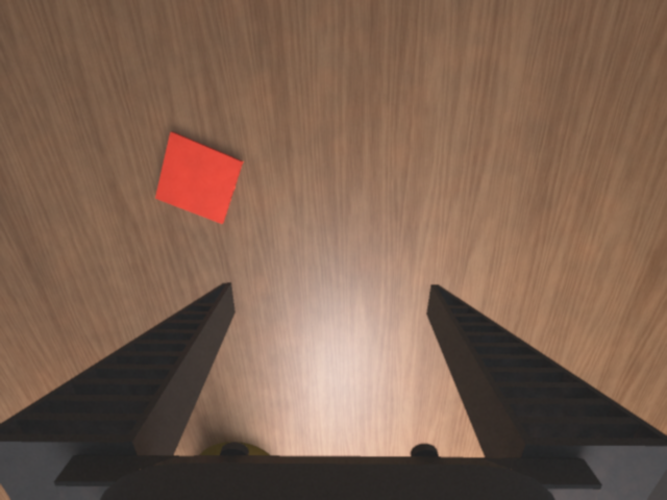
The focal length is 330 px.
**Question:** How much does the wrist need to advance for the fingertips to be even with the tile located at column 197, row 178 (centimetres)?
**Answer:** 11.7 centimetres.

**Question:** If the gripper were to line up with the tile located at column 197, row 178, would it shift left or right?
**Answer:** Left.

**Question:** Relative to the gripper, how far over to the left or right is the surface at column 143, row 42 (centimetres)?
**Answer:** 11.4 centimetres left.

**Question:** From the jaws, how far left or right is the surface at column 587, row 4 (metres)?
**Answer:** 0.152 metres right.

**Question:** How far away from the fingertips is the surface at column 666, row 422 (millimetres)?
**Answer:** 445 millimetres.

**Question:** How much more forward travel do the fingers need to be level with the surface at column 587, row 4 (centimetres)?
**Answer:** 12.6 centimetres.

